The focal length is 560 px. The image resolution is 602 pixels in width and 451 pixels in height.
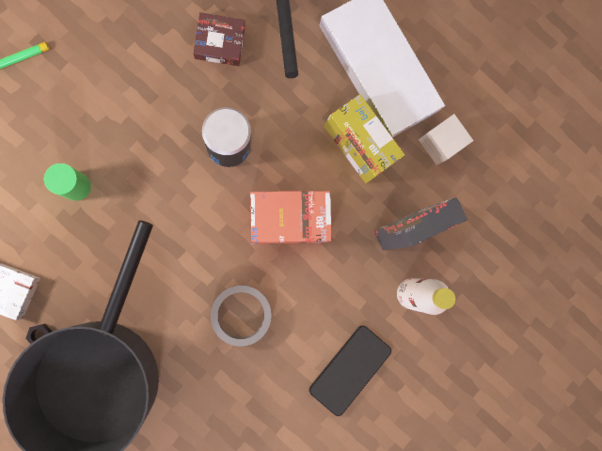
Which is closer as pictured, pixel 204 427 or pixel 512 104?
pixel 204 427

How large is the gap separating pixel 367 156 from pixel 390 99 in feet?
0.40

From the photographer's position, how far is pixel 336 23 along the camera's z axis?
955mm

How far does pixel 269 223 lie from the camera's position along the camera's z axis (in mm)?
895

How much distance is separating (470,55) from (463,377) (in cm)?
57.0

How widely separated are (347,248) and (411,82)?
30.4 centimetres

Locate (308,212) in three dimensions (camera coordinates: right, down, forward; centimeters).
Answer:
(1.1, -2.0, 90.2)

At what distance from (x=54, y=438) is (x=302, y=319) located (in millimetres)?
425

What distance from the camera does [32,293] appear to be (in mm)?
905

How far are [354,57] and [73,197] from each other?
514 mm

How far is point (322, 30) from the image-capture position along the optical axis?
0.99 m

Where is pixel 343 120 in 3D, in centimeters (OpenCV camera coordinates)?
(6.9, -16.9, 90.8)

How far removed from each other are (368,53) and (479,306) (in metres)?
0.48

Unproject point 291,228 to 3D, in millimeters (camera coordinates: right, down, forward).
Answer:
(-16, 5, 898)

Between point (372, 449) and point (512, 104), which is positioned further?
point (512, 104)

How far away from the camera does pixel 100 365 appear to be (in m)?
0.91

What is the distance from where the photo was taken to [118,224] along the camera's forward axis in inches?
36.75

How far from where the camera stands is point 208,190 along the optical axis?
0.95 m

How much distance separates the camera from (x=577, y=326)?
99.6 centimetres

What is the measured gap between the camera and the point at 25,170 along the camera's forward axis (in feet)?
3.04
